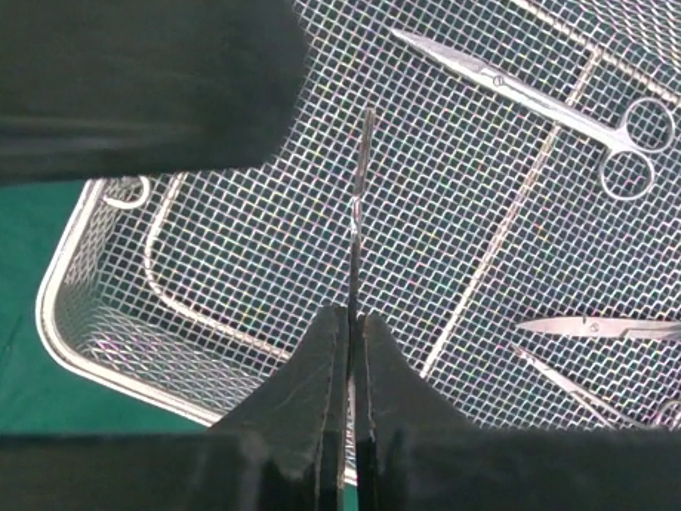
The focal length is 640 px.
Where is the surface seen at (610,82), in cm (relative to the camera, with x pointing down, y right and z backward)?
(-8.9, 14.0, -32.4)

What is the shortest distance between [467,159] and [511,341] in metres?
0.10

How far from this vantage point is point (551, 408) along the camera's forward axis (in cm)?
34.8

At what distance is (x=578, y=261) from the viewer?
1.100 ft

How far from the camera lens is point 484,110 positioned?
316mm

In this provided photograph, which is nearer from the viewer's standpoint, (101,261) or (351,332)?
(351,332)

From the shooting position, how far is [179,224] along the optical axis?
0.31 metres

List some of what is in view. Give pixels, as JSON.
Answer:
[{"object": "slim steel instrument", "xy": [356, 225]}]

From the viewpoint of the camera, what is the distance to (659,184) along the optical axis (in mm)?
333

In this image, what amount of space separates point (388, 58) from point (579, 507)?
0.29 metres

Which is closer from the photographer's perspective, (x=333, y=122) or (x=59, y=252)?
(x=59, y=252)

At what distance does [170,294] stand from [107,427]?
0.08m

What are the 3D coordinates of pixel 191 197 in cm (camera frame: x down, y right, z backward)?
(-2.7, -7.0, -30.6)

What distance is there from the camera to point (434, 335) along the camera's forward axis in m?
0.33

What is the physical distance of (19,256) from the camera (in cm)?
30.4

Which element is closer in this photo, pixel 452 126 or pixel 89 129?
pixel 89 129

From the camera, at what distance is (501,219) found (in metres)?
0.33

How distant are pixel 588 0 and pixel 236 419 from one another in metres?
0.29
